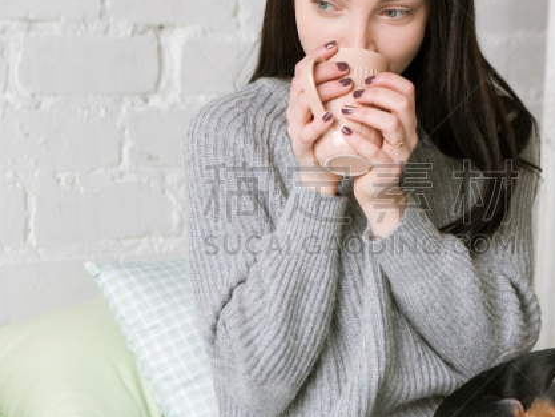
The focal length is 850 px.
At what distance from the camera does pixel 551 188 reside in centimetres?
183

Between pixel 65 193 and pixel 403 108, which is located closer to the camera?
pixel 403 108

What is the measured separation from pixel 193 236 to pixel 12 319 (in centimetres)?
63

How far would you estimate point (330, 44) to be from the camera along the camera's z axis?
3.09 ft

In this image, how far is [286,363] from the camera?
0.99 metres

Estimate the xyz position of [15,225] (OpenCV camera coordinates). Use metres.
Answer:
(-0.45, 0.03, 1.53)

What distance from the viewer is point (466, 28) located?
3.77 feet

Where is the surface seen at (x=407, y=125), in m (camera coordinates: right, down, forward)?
(0.15, -0.09, 0.94)

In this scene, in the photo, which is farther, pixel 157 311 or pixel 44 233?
pixel 44 233

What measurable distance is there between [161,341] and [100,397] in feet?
0.38

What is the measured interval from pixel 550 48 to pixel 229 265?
112cm

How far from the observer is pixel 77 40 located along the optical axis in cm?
154

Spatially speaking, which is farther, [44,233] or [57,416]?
[44,233]

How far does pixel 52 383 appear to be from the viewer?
1.23 m

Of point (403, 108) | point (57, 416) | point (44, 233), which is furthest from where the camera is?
point (44, 233)

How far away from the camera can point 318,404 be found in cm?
105

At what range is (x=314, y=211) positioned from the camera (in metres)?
0.99

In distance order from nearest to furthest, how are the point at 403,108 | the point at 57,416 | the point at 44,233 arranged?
the point at 403,108 → the point at 57,416 → the point at 44,233

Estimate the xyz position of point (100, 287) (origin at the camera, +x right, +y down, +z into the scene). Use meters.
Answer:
(-0.27, 0.12, 1.34)

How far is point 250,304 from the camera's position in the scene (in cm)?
100

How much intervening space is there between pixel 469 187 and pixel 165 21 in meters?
0.70

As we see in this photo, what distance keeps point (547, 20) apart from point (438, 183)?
2.94ft

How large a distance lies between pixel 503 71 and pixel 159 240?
2.89ft
